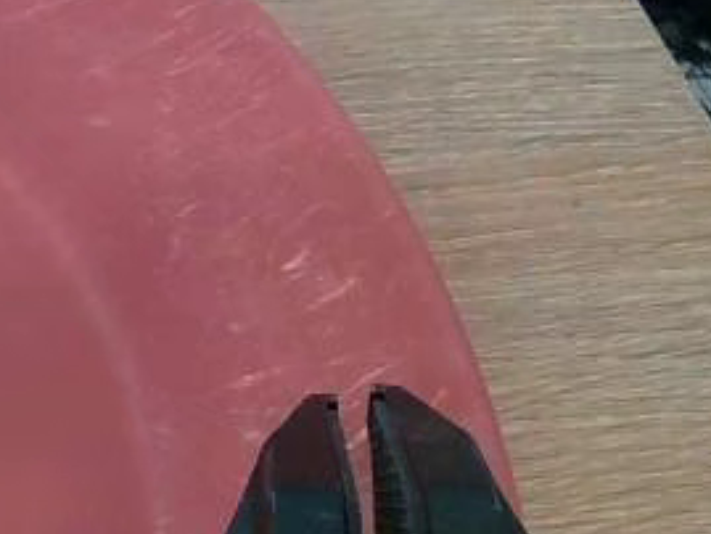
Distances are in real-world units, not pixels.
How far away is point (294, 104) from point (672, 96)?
0.084 m

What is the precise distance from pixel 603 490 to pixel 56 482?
66 millimetres

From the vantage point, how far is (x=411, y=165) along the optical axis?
0.162m

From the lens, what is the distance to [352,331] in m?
0.113

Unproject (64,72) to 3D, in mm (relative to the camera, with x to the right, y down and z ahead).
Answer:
(-37, -25, 135)

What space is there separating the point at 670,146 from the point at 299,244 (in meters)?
0.080

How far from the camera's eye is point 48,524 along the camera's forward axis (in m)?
0.108

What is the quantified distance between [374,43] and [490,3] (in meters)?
0.026

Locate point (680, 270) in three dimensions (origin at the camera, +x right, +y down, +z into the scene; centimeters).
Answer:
(4.6, 0.1, 16.0)

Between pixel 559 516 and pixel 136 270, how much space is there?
0.058 meters

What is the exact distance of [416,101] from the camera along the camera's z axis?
6.83 inches

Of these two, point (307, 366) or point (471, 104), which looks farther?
point (471, 104)

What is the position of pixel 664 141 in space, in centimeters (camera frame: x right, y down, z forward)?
(4.8, -2.0, 17.6)

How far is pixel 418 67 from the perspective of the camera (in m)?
0.180

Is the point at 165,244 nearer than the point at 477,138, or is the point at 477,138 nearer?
the point at 165,244

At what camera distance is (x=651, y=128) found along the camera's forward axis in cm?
17.8

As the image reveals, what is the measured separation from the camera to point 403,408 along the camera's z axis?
96 millimetres

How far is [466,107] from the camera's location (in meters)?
0.175

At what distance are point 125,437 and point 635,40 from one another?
12.2 cm

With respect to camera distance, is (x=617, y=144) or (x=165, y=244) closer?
(x=165, y=244)

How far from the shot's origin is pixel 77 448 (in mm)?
114
